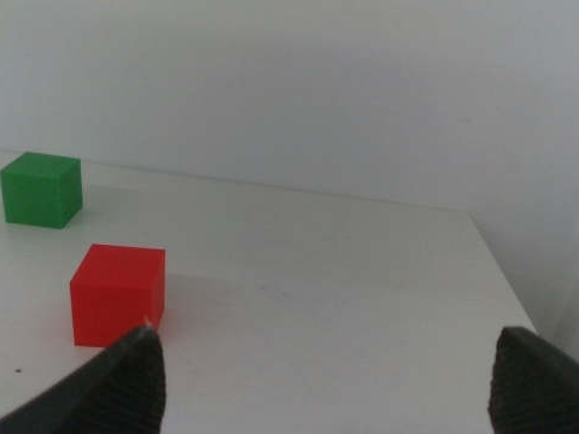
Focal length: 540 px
[request] Is the claim 'the red cube at [116, 283] is not on the left side of the photo' correct?
[reply] no
[request] In a selfie-style mirrored version of this photo, is the red cube at [116, 283] on the right side?
[reply] yes
